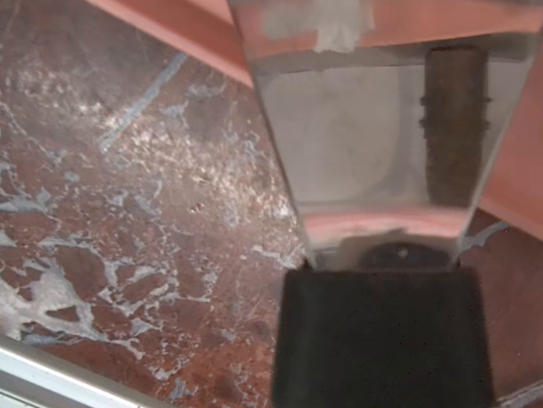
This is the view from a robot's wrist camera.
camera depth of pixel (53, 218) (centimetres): 16.8
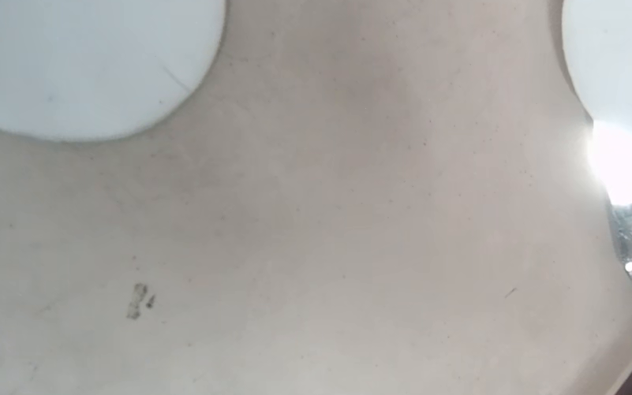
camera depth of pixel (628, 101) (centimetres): 15.1
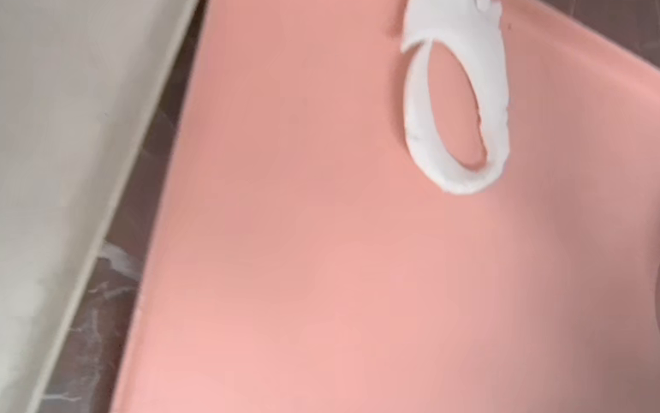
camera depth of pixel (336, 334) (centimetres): 23.2
